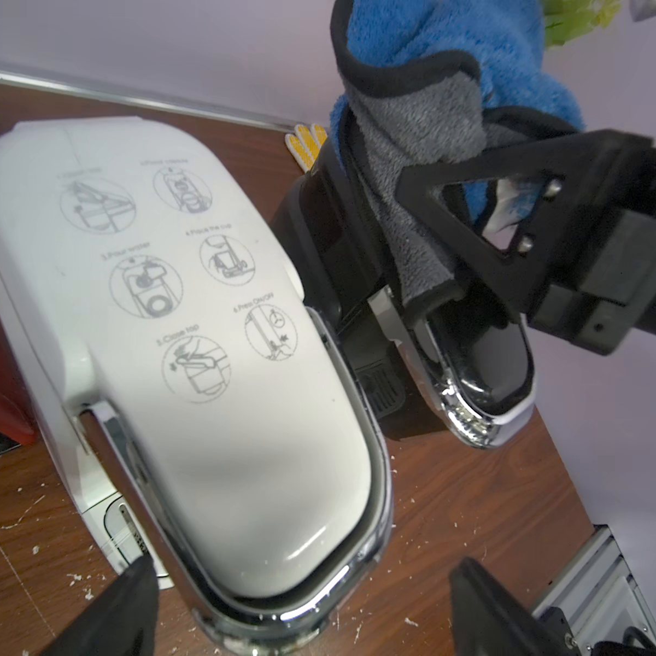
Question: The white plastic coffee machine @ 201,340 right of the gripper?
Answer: No.

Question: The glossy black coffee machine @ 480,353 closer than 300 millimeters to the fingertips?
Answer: Yes.

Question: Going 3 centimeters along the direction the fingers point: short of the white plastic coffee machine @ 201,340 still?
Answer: Yes.

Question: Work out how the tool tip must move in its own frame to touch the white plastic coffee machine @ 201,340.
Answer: Left: 34 millimeters, up: 33 millimeters, forward: 52 millimeters.

